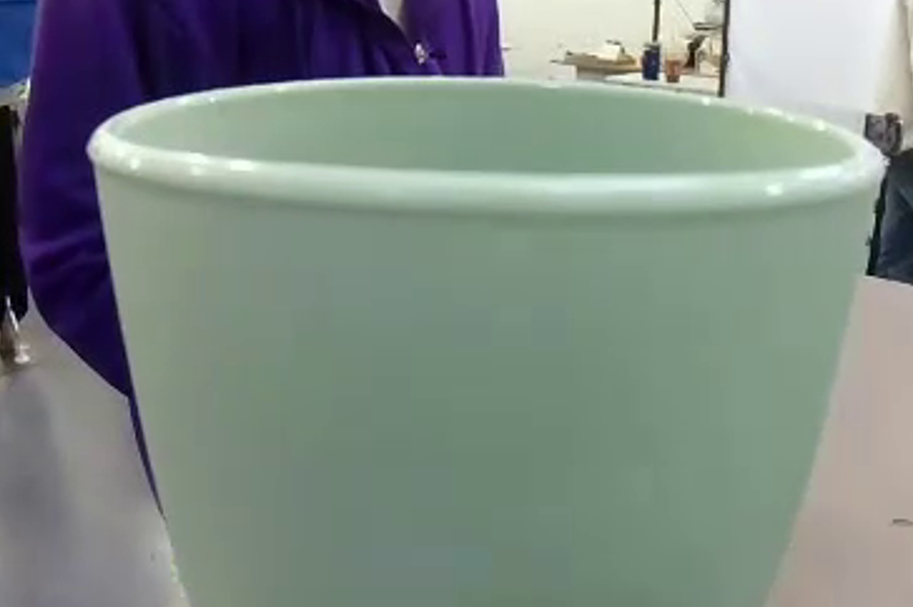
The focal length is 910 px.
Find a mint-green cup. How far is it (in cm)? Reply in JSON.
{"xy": [482, 347], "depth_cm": 5.8}
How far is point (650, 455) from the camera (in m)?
0.064
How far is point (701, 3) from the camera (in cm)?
477.1
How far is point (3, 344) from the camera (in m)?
2.917
